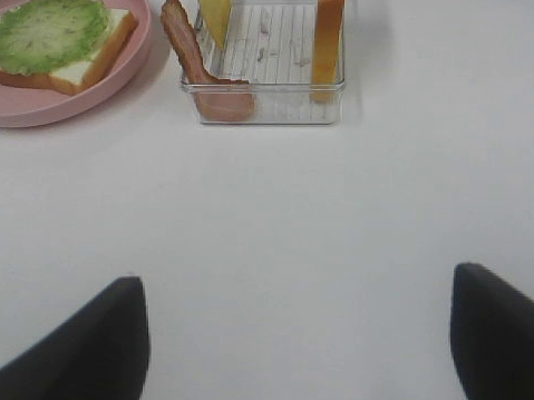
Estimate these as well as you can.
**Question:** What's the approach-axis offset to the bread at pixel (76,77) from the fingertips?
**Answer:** 38.0 cm.

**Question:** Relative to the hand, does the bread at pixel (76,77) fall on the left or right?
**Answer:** Left.

